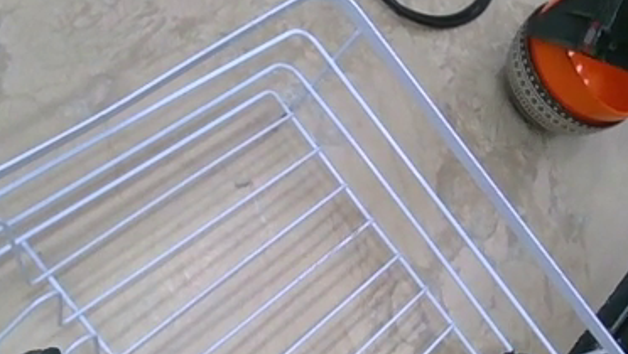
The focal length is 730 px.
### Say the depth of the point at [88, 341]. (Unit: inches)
16.3 in

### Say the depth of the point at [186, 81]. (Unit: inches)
19.9 in

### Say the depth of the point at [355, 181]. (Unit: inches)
20.9 in

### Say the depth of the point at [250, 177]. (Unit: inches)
19.5 in

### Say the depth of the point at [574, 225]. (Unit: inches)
23.8 in

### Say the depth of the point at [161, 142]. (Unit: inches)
18.9 in

